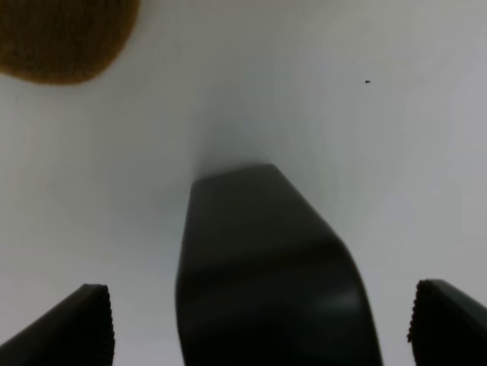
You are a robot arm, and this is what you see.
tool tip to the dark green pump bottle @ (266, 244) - 3.6cm
